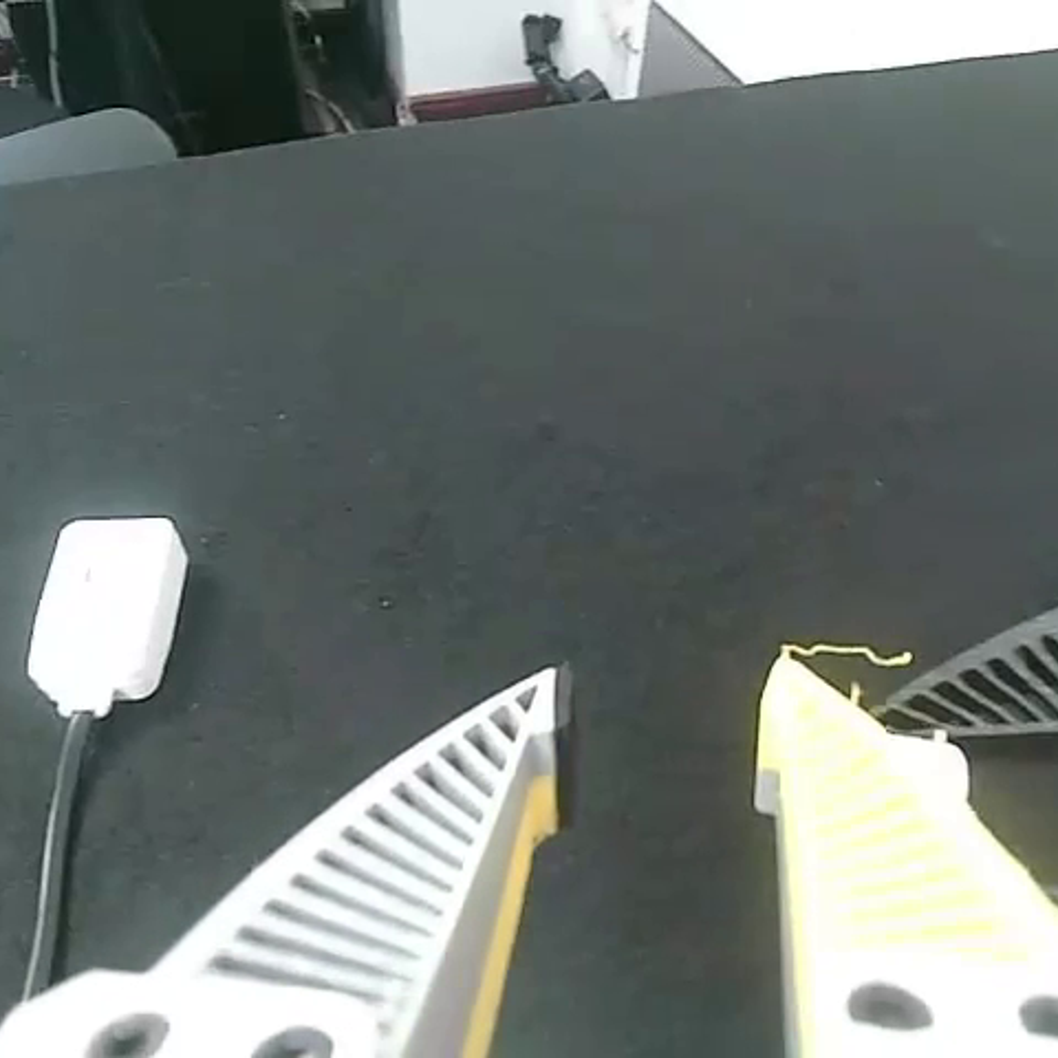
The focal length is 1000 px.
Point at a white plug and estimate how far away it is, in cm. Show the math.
Position in the image: (106, 611)
Endpoints: (86, 710), (127, 518)
Apparent span = sqrt((127 - 86)**2 + (710 - 518)**2) = 196 px
Physical span ~ 5.4 cm
Depth = focal length * physical span / apparent span = 1000 * 5.4 / 196 = 27.6 cm
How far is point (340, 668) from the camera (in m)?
0.285
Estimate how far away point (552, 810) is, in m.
0.114
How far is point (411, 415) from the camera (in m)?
0.350
